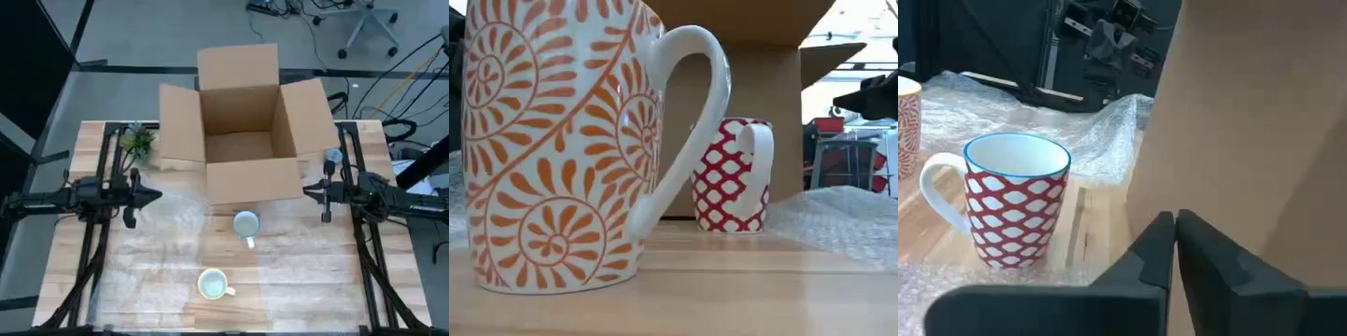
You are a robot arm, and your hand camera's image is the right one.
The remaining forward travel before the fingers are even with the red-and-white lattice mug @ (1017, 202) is 4.3 inches.
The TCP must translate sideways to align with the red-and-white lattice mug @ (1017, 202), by 4.2 inches to the left.
